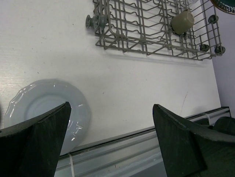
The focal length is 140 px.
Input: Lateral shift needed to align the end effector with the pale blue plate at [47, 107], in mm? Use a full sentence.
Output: Relative to the jaws, the side-to-side position of the pale blue plate at [47, 107] is 135 mm left.
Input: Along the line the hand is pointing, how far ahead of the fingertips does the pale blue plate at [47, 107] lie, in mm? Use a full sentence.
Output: Ignoring sideways offset, the pale blue plate at [47, 107] is ahead of the fingertips along the tool axis by 74 mm.
